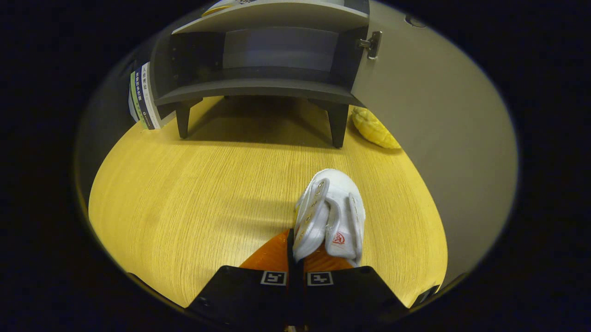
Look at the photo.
Is pixel (406, 160) more remote from the camera than pixel (245, 184)? Write 1 for yes and 0 for no.
=> 1
Is distance camera to pixel (320, 75) smaller than 100 millimetres? Write 1 for yes and 0 for no.
=> 0
depth from camera for pixel (226, 127)
Tell me briefly.
=> The distance between the lens and pixel (226, 127) is 299 millimetres.
Tell me the distance between the camera and pixel (401, 125). Tell me briefly.
=> The z-distance from the camera to pixel (401, 125) is 103 millimetres.
Could you work out the distance between pixel (233, 171) and pixel (406, 160)? Tell me briefly.
=> The 3D distance between pixel (233, 171) and pixel (406, 160) comes to 361 millimetres.
